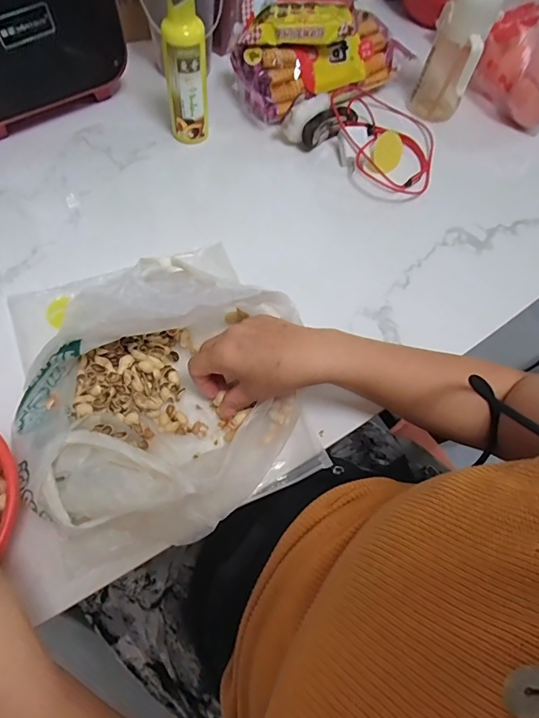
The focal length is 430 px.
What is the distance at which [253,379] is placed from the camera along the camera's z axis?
0.367m

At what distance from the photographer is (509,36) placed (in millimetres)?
636

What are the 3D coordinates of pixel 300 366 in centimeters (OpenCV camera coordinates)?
(2.5, 0.6, 35.3)

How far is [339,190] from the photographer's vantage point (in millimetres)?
607

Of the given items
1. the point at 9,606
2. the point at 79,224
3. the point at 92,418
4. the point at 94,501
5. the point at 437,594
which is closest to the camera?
the point at 437,594

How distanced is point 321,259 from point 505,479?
0.428 meters

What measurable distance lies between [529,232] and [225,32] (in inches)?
22.30

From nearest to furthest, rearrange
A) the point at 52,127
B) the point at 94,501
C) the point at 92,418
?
1. the point at 94,501
2. the point at 92,418
3. the point at 52,127

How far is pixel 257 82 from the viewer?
0.605m

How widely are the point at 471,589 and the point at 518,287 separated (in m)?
0.434

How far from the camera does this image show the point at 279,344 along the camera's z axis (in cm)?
36.0

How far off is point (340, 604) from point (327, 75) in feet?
2.251

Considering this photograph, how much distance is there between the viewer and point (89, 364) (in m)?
0.417

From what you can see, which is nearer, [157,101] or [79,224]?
[79,224]

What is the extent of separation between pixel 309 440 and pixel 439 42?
586 millimetres

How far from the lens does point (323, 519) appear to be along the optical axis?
1.209 ft

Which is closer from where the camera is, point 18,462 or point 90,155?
point 18,462

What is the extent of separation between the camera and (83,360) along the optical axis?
0.416 metres

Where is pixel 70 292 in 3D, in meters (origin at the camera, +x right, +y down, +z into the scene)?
(-0.221, -0.074, 0.469)

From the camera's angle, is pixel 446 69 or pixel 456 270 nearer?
pixel 456 270

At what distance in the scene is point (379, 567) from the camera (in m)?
0.260

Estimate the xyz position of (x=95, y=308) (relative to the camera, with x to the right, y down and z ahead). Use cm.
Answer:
(-15.3, -4.5, 37.3)

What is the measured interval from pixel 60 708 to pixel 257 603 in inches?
5.92
